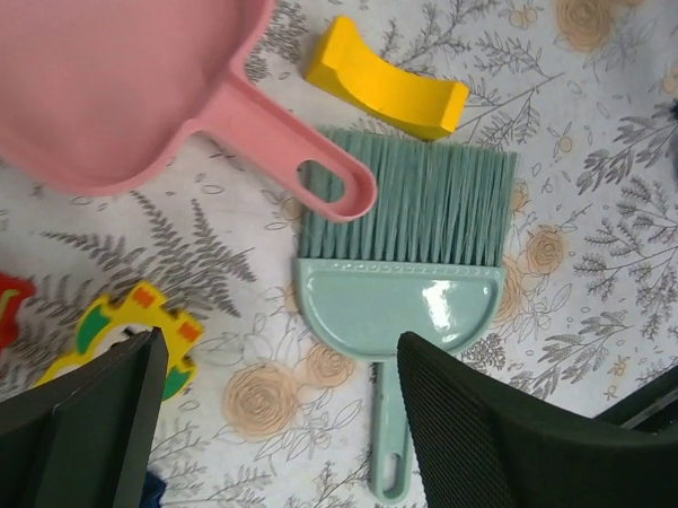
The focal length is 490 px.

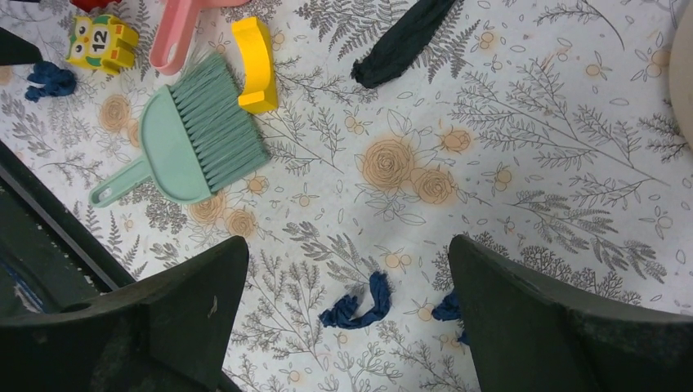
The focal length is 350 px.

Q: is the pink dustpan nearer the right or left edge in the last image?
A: left
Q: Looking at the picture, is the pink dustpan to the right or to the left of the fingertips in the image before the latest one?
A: left
